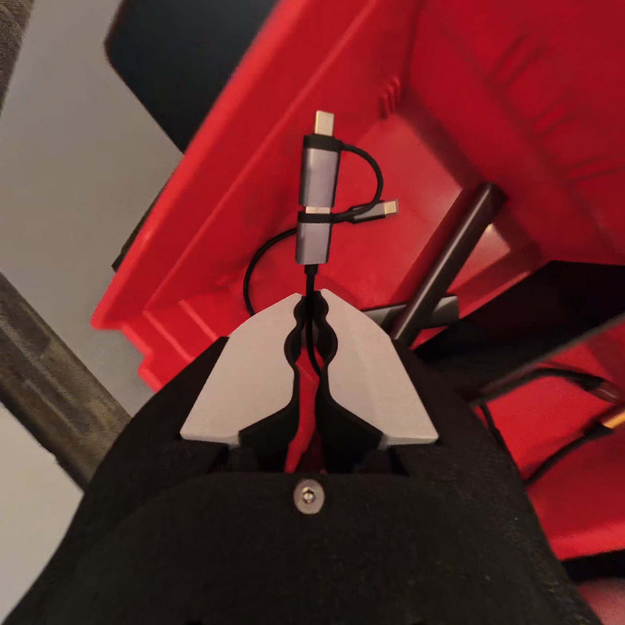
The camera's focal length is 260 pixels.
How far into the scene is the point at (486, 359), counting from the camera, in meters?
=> 0.126 m
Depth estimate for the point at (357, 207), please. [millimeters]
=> 171 mm
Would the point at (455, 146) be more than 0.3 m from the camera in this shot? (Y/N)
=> N
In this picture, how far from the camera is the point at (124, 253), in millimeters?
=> 248 mm
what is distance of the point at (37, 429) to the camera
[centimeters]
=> 185.0 cm
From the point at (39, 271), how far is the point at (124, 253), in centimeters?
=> 12.6 cm
